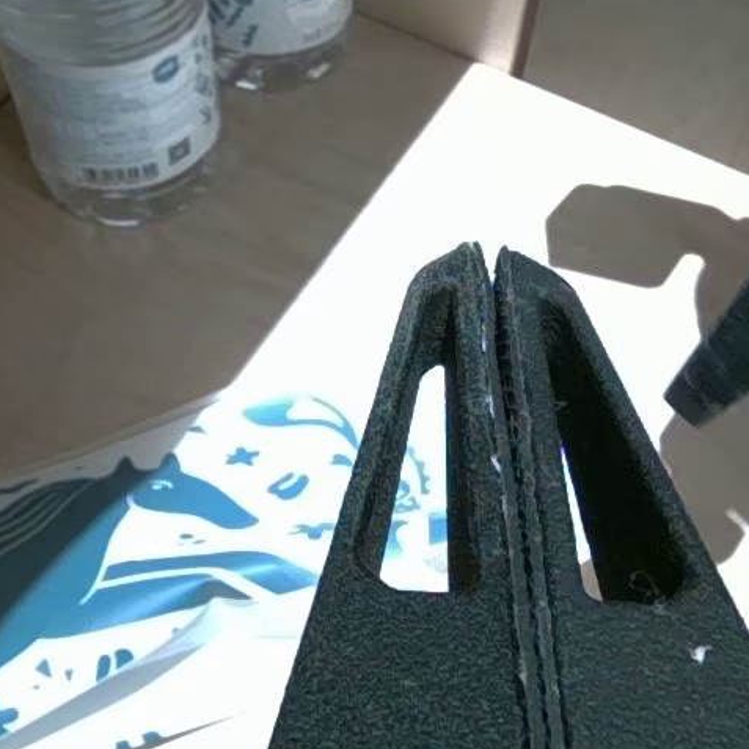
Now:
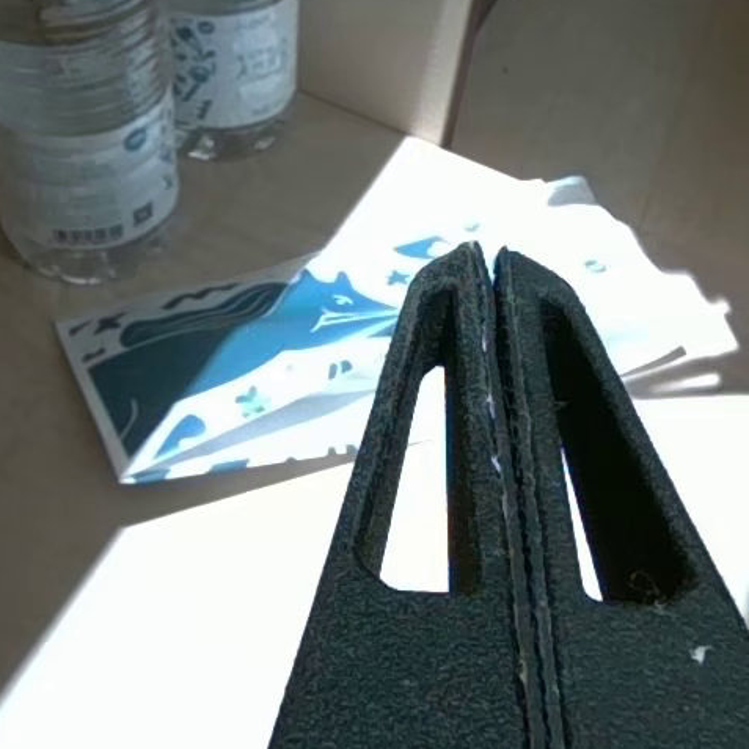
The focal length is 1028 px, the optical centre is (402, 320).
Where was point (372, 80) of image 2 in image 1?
[438, 1]
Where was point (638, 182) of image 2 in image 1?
[734, 108]
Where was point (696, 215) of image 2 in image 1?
out of view
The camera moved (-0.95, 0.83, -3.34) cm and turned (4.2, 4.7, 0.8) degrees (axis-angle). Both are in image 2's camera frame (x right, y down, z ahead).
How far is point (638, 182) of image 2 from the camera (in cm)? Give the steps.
Match in image 1: (734, 108)
Lens distortion: small
Without the rotation = (734, 108) rotated by (-4.2, -4.7, -0.8) degrees = (637, 186)
Shift in y = 186 - 182 = 4 px, too small to triangulate
Depth by eye ~ 165.8 cm
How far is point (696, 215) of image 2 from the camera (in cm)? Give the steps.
Match in image 1: out of view, so can't triangulate
Depth by eye ~ 162.0 cm
